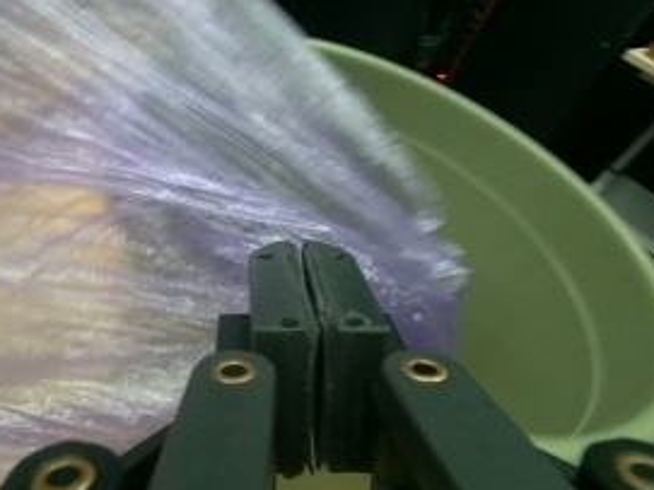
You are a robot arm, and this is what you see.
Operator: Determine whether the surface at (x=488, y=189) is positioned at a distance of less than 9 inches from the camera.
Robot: no
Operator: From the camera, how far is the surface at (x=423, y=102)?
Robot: 11.2 inches
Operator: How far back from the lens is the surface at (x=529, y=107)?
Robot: 67.9 inches
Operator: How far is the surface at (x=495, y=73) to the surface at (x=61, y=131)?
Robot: 75.1 inches
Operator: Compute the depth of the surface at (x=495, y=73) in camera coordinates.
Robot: 73.7 inches
